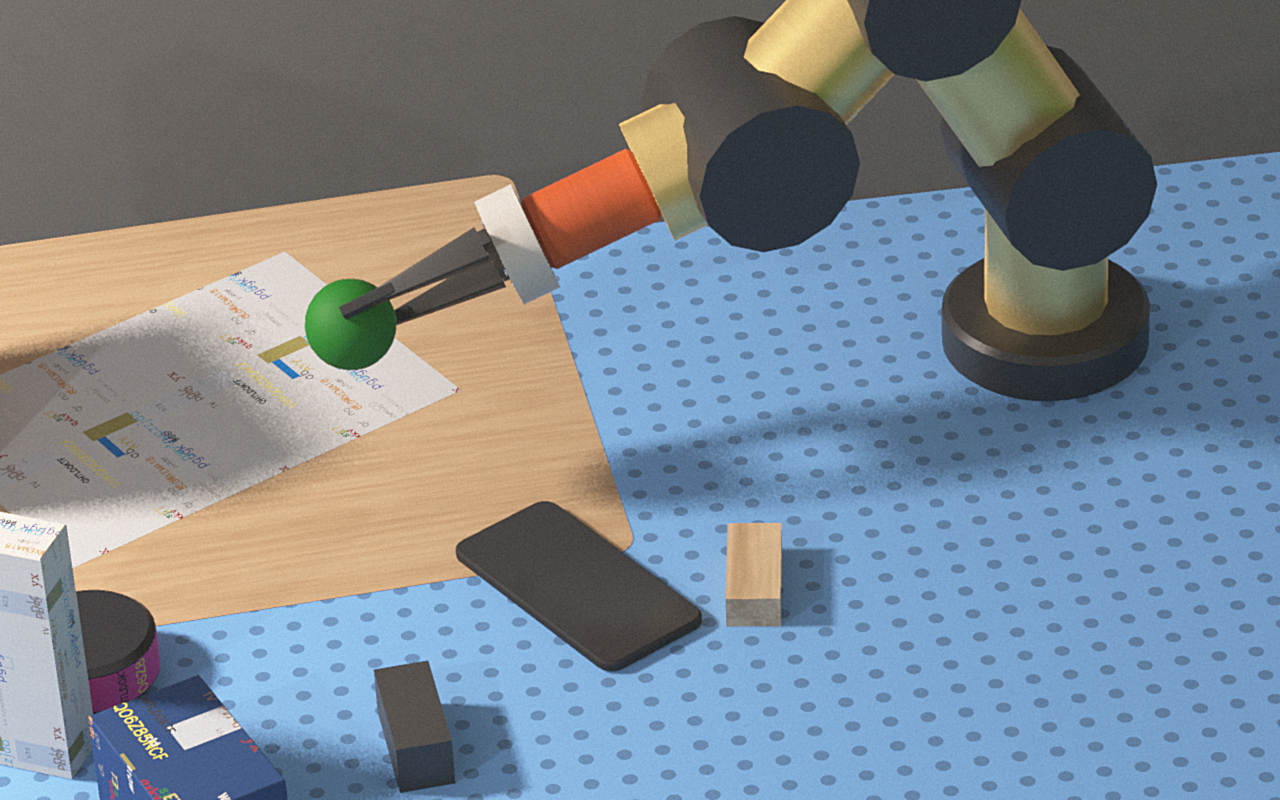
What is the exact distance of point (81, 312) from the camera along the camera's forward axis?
10.465ft

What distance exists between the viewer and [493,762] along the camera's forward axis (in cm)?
279.5

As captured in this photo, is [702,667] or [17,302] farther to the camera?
[17,302]

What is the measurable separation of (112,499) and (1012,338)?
0.586 metres

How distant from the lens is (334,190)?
3.621 metres

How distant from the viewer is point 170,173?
3.591 meters

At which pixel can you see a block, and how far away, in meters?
(414,726), 2.773 meters

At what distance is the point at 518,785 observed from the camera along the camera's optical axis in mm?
2777

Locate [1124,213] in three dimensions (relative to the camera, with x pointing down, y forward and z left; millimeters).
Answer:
(-118, 3004, -306)

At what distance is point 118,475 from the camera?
3038mm

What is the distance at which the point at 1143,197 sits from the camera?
3002 millimetres

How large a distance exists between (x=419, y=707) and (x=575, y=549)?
0.658 ft

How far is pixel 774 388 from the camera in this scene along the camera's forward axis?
308.8 cm

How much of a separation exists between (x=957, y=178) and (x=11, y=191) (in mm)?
730

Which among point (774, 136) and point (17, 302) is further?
point (17, 302)

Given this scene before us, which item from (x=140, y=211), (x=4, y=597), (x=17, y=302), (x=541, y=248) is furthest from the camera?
(x=140, y=211)

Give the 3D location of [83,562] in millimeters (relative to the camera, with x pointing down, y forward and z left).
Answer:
(101, 2966, 347)

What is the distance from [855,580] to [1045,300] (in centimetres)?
25.1
